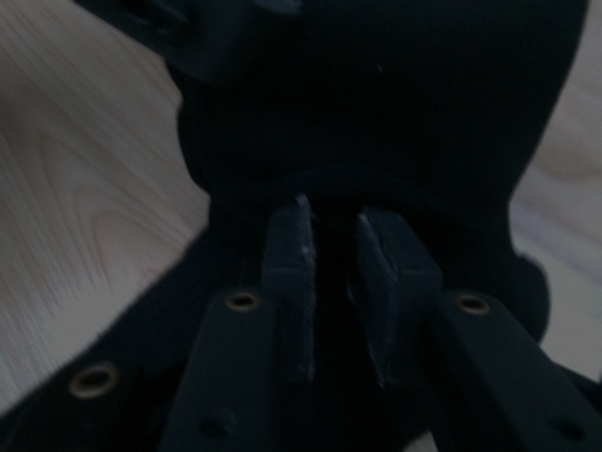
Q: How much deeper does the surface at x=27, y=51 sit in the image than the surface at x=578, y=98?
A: 1.5 inches
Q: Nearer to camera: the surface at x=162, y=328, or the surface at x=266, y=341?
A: the surface at x=266, y=341
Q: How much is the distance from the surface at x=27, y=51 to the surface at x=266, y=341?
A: 7.5 inches
